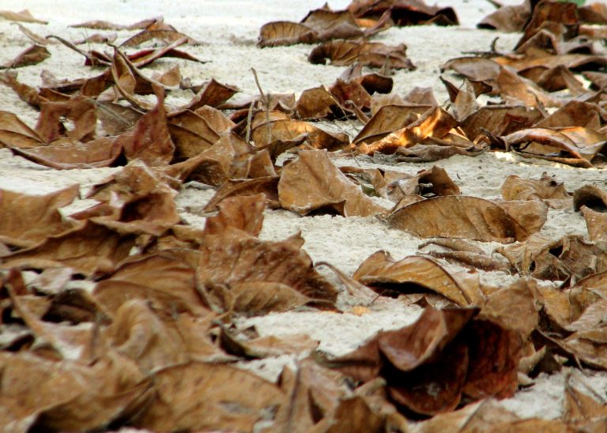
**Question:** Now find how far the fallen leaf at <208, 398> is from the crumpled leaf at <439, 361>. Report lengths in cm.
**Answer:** The actual distance between the crumpled leaf at <439, 361> and the fallen leaf at <208, 398> is close to 14.3 cm.

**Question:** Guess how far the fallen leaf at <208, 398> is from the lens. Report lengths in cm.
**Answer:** Judging by eye, the fallen leaf at <208, 398> is 65.4 cm from the camera.

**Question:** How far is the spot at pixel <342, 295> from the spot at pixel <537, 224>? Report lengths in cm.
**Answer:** A straight line from the spot at pixel <342, 295> to the spot at pixel <537, 224> would be 28.1 cm long.

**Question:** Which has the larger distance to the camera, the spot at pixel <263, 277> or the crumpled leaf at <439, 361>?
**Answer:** Given the spot at pixel <263, 277> and the crumpled leaf at <439, 361>, the farther one from the lens is the spot at pixel <263, 277>.

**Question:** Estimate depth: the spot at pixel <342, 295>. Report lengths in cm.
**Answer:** Measured from the camera, the spot at pixel <342, 295> is 85.3 cm away.

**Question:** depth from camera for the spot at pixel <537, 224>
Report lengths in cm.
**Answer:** The photo places the spot at pixel <537, 224> at a depth of 106.5 cm.

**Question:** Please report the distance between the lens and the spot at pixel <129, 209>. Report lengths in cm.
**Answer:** The spot at pixel <129, 209> sits 86.7 cm from the camera.

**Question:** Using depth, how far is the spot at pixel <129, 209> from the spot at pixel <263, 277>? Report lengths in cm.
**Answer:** Between the spot at pixel <129, 209> and the spot at pixel <263, 277>, the distance is 11.6 cm.

